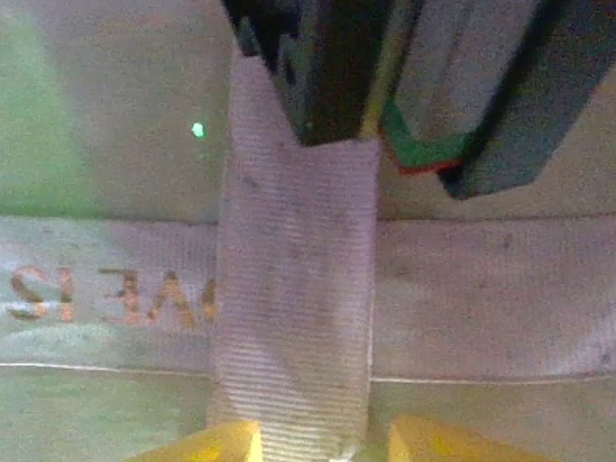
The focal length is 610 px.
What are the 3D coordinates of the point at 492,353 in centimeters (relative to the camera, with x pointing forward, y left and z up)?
(9.5, -2.9, -1.9)

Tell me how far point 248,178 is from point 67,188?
3.1 cm

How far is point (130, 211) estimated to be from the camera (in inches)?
3.99

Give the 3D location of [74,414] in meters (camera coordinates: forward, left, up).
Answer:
(0.101, 0.038, -0.030)

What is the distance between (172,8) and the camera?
0.102m

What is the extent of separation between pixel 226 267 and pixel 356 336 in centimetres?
2.4

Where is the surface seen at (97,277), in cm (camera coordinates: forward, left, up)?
(10.1, 3.5, -0.8)

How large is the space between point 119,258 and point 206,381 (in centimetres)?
2.5

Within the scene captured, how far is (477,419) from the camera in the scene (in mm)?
95

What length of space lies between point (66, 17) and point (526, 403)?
0.099m

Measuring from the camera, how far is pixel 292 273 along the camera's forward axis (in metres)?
0.098

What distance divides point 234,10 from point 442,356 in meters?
0.060

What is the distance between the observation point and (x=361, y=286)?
9.7 centimetres

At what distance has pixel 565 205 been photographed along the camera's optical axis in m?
0.094

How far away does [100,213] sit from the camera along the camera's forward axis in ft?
0.334

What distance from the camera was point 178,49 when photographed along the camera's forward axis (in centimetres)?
10.2

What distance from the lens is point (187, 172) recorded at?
0.101m
